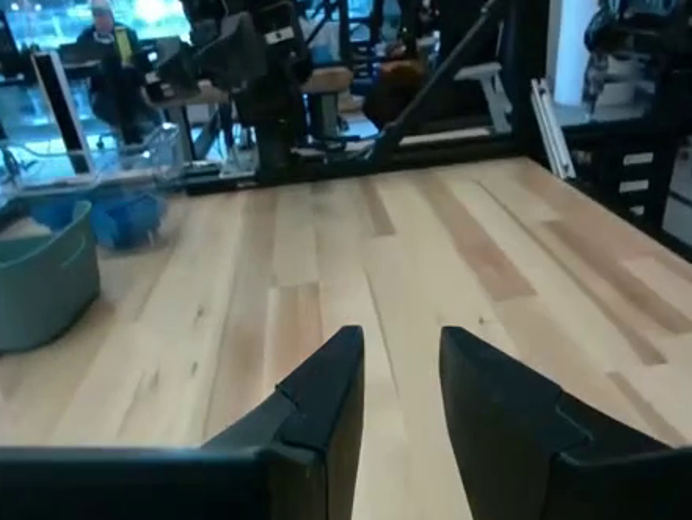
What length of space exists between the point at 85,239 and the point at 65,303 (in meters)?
0.069

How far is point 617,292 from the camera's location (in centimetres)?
38.8

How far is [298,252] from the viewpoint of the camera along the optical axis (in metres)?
0.523

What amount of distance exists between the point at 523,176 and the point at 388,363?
410mm

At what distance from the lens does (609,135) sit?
0.718 m

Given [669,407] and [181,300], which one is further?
[181,300]

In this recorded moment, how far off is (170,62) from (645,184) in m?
0.677

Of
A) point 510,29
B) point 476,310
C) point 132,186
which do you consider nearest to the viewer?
point 476,310

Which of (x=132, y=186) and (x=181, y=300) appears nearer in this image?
(x=181, y=300)

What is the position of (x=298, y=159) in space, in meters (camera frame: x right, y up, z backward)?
(-0.067, 0.143, -0.726)

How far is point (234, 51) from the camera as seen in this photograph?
0.493 metres

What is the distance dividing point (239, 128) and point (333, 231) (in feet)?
1.053

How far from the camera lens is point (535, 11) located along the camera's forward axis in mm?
657

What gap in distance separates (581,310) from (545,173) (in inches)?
13.18

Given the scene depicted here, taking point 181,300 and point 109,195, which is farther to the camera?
point 109,195

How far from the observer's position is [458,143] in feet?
2.466

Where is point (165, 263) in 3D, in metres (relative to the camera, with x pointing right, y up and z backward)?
(-0.189, -0.003, -0.536)

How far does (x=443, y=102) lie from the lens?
2.675 ft

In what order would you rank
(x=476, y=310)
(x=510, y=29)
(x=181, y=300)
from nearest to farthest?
(x=476, y=310) → (x=181, y=300) → (x=510, y=29)

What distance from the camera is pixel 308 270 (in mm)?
480

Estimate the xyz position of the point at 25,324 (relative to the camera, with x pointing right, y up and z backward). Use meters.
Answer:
(-0.247, -0.050, -0.393)

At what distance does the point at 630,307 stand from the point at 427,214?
0.820ft

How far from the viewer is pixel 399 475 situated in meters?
0.263
